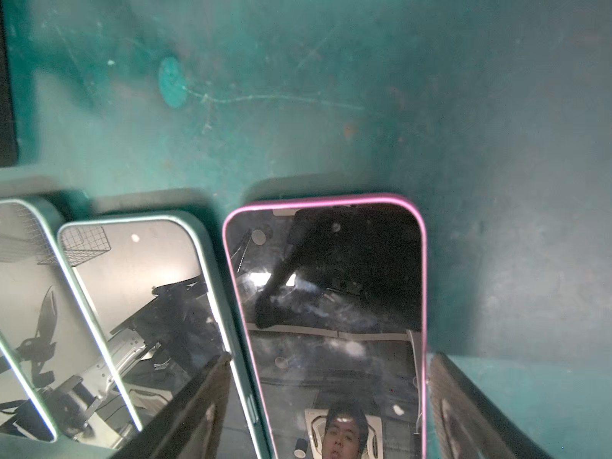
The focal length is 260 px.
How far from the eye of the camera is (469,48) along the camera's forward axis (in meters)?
0.067

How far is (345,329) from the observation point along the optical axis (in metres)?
0.102

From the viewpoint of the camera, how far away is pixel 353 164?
86 millimetres

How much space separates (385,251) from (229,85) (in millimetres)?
76

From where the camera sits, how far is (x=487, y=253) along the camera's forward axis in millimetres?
82

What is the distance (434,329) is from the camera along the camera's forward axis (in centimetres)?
9.6

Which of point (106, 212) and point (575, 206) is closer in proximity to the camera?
point (575, 206)

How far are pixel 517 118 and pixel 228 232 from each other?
0.100 m

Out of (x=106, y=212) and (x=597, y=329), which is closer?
(x=597, y=329)

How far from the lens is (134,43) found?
0.095 metres

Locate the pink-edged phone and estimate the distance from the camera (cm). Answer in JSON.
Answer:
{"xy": [326, 278], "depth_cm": 9.7}

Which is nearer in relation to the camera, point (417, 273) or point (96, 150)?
point (417, 273)

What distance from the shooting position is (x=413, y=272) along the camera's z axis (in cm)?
8.5

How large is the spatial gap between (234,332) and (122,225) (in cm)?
6.1

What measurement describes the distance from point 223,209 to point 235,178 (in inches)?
0.54

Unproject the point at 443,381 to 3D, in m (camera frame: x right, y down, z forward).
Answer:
(0.044, 0.045, 0.080)

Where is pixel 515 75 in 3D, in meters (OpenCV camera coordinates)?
(0.059, -0.040, 0.066)

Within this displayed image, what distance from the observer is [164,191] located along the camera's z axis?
0.112m
